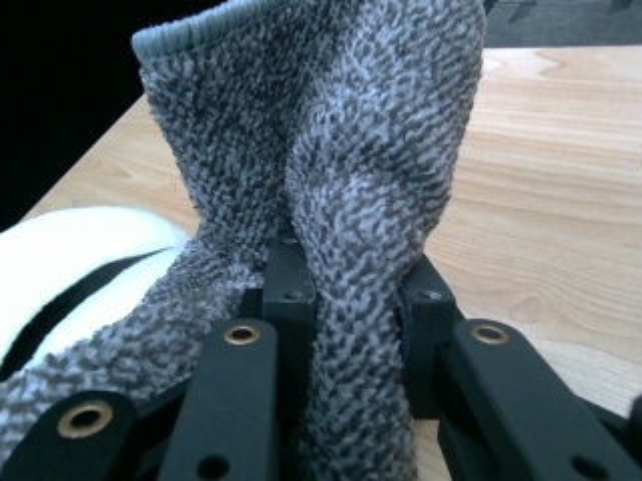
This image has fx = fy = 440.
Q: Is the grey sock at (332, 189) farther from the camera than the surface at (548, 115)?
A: No.
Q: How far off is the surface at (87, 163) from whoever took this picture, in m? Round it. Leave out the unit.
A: 0.50
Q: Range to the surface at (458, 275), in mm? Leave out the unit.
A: 227
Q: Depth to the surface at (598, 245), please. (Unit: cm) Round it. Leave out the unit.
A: 21
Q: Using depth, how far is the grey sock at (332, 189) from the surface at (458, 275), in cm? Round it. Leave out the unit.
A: 16
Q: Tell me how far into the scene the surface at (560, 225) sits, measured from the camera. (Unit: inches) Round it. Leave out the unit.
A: 9
